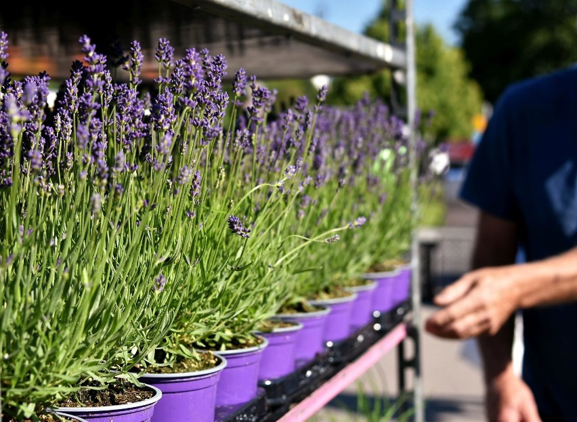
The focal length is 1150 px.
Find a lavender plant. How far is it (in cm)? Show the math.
Location: (257, 211)
Edge pixels: (236, 345), (273, 93)
Apparent span = √((273 - 236)² + (345 - 93)²) = 255 px
Actual span ≈ 39.5 cm
Depth = focal length · actual span / apparent span = 1150 · 39.5 / 255 = 178.1 cm
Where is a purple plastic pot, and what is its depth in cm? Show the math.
Location: (240, 374)
Edge pixels: (225, 405), (258, 335)
Apparent span = √((258 - 225)² + (405 - 335)²) = 77 px
Actual span ≈ 11.6 cm
Depth = focal length · actual span / apparent span = 1150 · 11.6 / 77 = 173.2 cm
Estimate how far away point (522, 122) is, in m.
2.543
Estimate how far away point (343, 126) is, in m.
2.634
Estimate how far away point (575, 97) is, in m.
2.497
